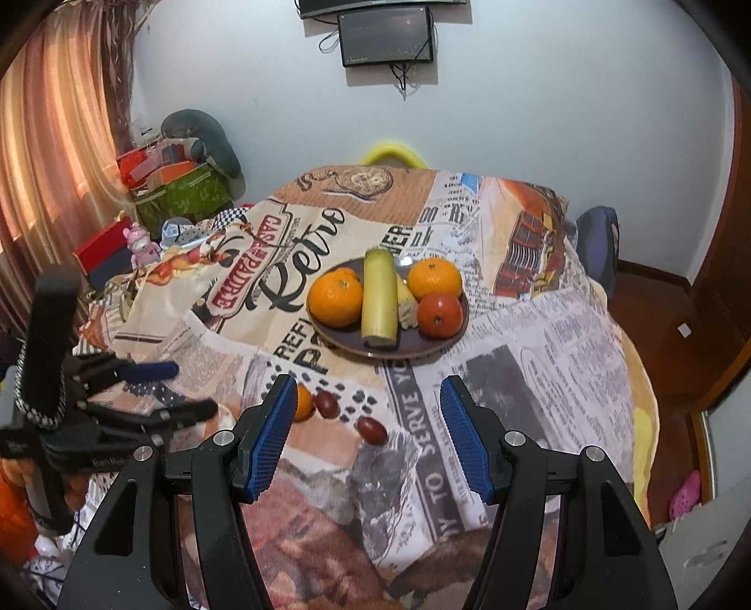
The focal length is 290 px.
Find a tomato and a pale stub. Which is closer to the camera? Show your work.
Tomato: at (440, 316), depth: about 28.4 cm
Pale stub: at (406, 305), depth: about 31.4 cm
Depths: 28.4 < 31.4
Closer to the camera: tomato
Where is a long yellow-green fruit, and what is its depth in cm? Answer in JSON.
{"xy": [379, 297], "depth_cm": 29.8}
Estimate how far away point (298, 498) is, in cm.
19.0
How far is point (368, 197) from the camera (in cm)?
57.9
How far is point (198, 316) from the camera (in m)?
0.351
